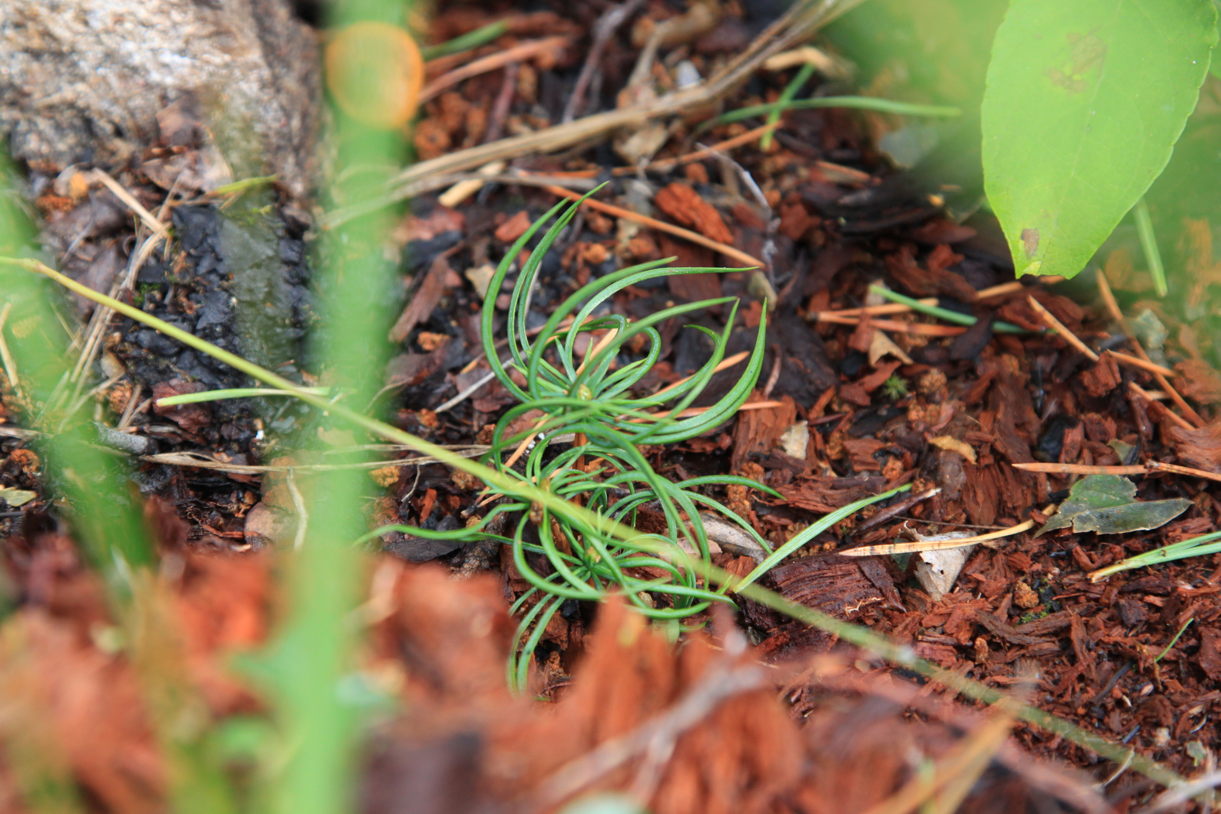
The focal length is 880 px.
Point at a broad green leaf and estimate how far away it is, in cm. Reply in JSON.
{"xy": [1111, 508], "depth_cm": 14.1}
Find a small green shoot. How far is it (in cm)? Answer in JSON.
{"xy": [833, 104], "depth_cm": 18.5}
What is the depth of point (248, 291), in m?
0.150
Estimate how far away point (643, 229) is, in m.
0.175
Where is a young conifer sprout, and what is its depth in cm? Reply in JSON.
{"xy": [604, 451], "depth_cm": 12.2}
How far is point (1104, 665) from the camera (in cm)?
13.0
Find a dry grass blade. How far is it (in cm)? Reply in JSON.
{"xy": [939, 542], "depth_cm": 14.2}
